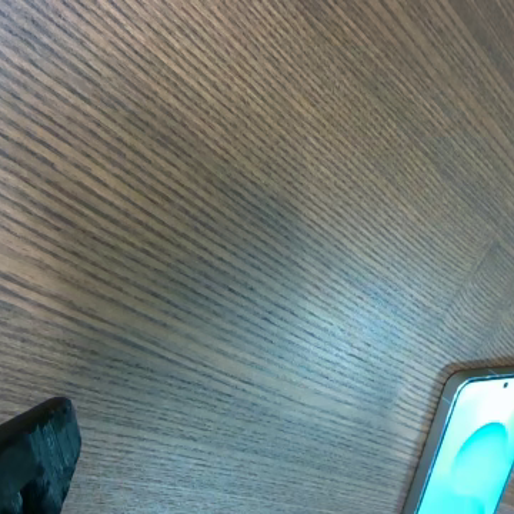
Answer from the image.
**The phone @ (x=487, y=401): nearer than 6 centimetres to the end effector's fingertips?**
No

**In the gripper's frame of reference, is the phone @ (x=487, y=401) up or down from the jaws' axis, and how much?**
8.4 centimetres down

